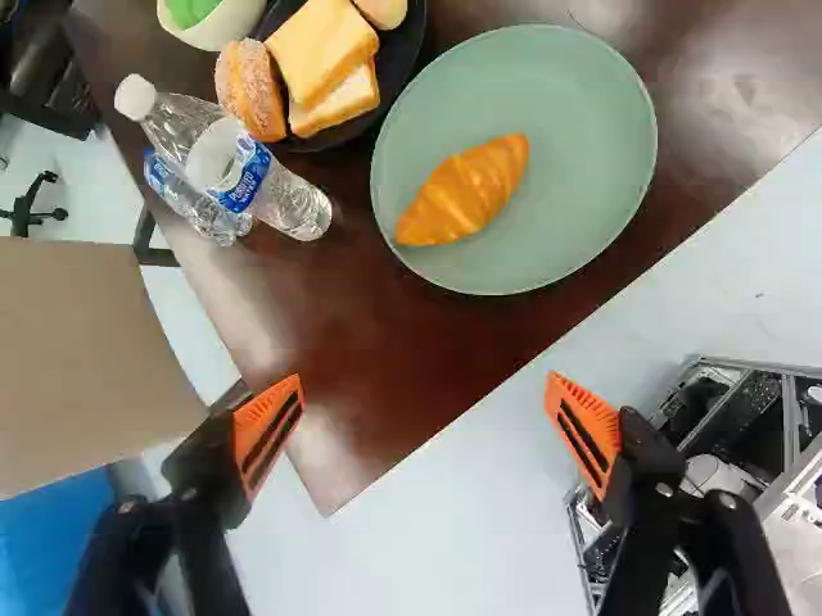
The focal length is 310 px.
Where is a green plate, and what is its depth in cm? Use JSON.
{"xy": [552, 84], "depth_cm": 27.6}
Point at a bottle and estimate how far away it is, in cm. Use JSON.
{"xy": [203, 144], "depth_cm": 22.3}
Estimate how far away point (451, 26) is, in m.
0.326
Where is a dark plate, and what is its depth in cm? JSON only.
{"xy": [401, 44], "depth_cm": 33.4}
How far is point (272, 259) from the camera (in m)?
0.381
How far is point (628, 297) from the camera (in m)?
0.871
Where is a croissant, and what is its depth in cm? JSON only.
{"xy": [466, 191], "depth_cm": 26.1}
